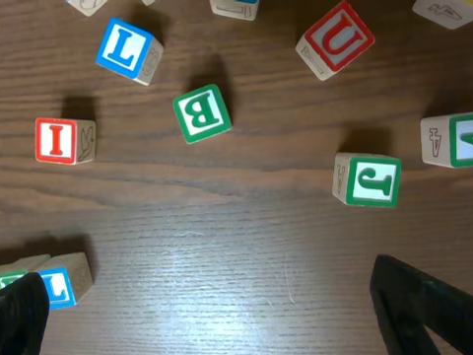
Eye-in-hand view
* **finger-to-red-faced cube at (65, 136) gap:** 6 in.
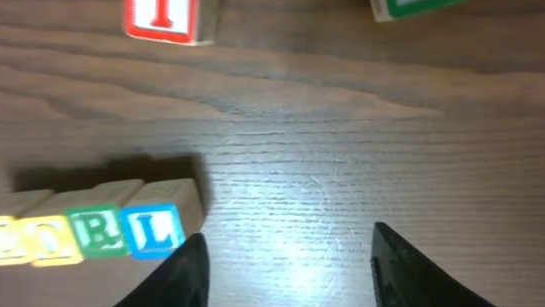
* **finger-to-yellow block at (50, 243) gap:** 6 in.
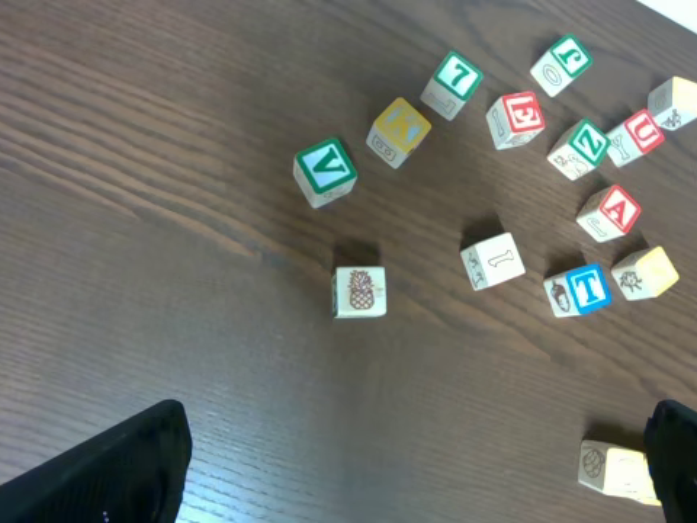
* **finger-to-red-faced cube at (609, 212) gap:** 12 in.
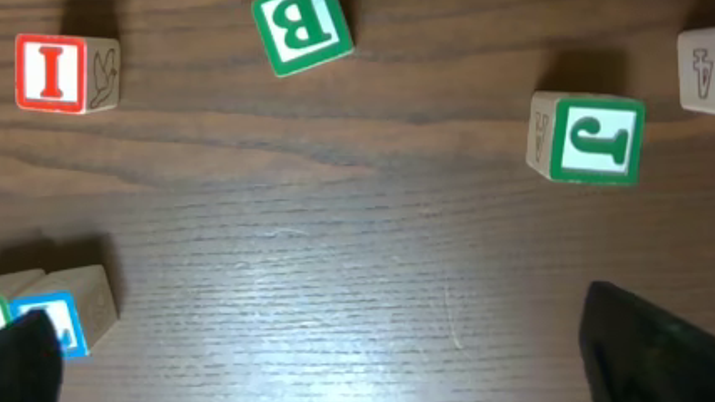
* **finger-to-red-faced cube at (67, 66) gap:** 6 in.
